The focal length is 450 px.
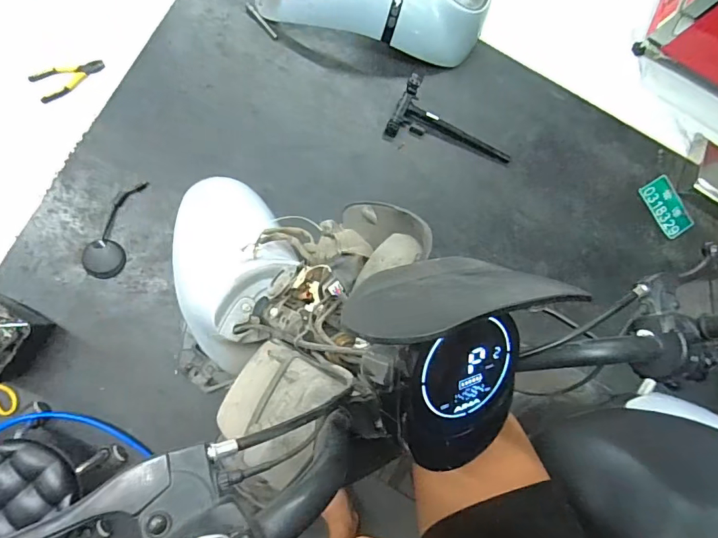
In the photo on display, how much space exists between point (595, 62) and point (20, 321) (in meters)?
1.96

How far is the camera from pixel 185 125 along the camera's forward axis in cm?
129.7

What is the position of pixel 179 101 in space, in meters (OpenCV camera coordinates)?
(-0.512, -0.478, 1.292)

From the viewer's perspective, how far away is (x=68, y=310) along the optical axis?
1216 millimetres

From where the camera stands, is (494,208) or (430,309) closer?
(430,309)

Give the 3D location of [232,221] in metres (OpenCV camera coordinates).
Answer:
(-0.253, -0.096, 0.909)

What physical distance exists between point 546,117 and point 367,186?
59.2 cm

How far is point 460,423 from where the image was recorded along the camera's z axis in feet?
1.12

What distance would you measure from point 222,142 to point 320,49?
1.381ft

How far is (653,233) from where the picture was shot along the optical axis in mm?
1449

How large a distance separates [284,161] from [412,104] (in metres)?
0.42

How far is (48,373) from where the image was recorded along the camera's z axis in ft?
3.88

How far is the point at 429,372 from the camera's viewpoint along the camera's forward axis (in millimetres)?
313

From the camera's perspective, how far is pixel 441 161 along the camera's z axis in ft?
4.53

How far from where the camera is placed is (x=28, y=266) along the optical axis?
3.922 feet

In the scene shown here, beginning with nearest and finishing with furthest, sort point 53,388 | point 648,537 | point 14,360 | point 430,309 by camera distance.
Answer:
point 430,309 < point 648,537 < point 14,360 < point 53,388

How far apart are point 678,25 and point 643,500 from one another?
1.40m

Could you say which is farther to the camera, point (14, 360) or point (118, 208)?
point (118, 208)

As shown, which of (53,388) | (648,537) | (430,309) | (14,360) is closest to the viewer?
(430,309)

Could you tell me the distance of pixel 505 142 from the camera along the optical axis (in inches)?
55.42

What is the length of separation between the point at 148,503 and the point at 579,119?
151.6 cm

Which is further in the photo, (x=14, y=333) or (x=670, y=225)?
(x=670, y=225)

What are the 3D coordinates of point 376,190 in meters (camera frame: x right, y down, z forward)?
(0.054, -0.243, 1.397)
